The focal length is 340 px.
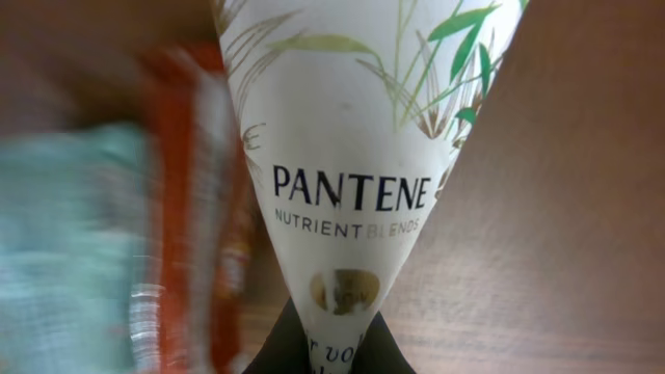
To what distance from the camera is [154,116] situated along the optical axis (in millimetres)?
137

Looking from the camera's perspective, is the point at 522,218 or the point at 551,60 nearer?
the point at 551,60

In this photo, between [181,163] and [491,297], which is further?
[491,297]

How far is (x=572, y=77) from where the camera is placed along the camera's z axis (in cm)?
14.0

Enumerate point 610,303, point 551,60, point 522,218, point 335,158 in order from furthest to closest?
point 610,303 > point 522,218 > point 551,60 > point 335,158

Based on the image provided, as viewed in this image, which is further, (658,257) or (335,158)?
(658,257)

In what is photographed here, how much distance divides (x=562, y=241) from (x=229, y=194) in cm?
16.5

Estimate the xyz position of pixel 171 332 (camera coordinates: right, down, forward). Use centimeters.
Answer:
(-7.8, 7.3, 16.5)

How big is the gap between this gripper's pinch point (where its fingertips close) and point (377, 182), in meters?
0.05

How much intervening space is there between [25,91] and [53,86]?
1.2 cm

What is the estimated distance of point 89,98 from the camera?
0.445ft

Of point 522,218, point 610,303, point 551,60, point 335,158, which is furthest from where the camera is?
point 610,303

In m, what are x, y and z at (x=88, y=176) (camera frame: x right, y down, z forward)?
(-0.102, -0.004, 0.141)

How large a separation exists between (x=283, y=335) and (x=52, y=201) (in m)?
0.14

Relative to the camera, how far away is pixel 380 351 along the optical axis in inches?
2.44

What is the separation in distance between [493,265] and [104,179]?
18.7 cm

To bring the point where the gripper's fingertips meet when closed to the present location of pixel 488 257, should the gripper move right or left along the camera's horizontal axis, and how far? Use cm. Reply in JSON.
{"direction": "right", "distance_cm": 8.1}

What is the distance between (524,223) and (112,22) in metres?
0.20

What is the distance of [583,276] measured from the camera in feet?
0.58

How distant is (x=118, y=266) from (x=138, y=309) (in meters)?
0.03

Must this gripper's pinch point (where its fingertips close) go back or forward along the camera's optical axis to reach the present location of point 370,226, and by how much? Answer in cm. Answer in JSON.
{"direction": "back", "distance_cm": 3.5}

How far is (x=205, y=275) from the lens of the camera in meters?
0.16

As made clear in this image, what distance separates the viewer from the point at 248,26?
59 millimetres

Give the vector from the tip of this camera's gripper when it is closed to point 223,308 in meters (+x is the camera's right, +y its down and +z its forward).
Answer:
(-0.053, 0.027, 0.075)

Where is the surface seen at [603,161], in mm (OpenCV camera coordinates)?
(126, -11, 154)

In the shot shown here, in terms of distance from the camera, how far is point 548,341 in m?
0.19

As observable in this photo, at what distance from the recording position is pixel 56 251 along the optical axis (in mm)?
151
